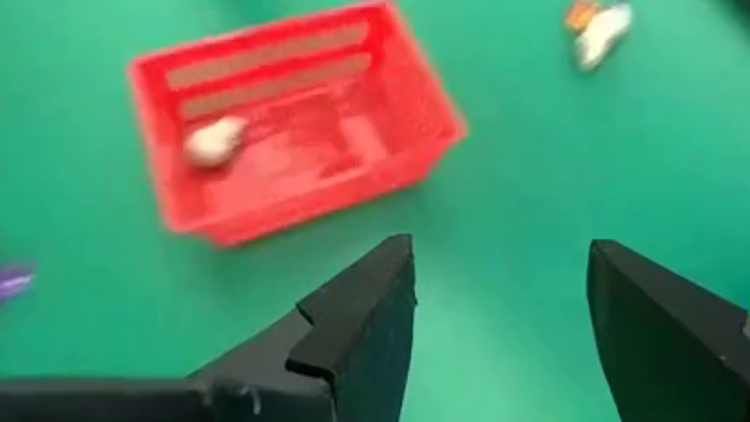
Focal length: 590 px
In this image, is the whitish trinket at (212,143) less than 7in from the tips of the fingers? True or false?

False.

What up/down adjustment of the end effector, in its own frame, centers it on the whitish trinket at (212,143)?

Down: 2.1in.

